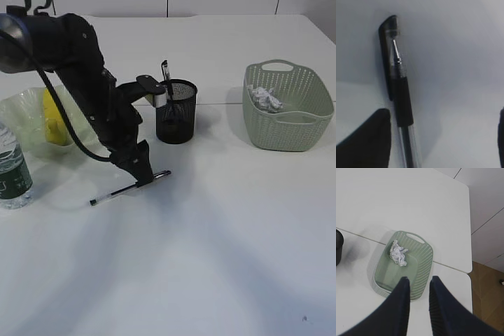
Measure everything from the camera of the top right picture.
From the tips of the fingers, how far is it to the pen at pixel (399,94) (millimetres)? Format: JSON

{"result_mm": 46}

